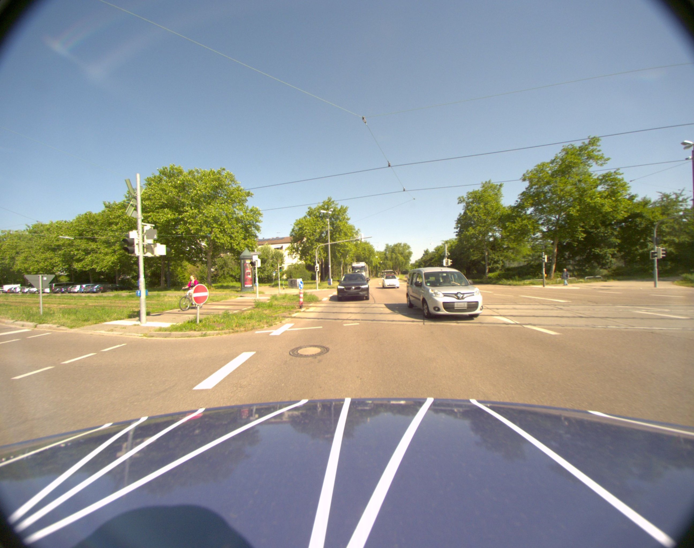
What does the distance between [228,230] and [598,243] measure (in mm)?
46877

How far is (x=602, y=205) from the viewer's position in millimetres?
22656

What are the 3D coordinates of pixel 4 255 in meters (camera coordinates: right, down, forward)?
(-90.71, -5.55, 64.25)

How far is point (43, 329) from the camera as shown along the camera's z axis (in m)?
8.27

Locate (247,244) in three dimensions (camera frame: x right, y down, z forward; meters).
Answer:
(-13.30, -4.19, 32.22)

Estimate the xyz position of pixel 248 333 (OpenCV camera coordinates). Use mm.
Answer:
(-2900, 1627, 7049)

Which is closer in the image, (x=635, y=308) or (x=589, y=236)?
(x=635, y=308)

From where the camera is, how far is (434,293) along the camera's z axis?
8.54 metres

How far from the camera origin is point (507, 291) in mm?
18163

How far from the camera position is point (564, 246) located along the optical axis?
106 feet

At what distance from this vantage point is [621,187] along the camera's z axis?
23938mm

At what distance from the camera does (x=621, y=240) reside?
2832cm

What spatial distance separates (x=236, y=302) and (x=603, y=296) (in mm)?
21831

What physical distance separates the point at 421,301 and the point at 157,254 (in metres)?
9.65

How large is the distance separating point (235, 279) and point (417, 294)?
52.7 meters

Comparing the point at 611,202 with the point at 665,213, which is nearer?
the point at 611,202

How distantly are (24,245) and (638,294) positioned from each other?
10197 cm

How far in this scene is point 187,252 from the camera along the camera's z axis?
37.8m

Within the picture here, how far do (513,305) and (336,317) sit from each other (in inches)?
319

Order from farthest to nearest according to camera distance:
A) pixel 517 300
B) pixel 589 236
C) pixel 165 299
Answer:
pixel 589 236
pixel 165 299
pixel 517 300

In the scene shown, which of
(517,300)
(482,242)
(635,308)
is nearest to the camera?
(635,308)

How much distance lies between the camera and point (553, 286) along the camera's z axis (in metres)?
22.2
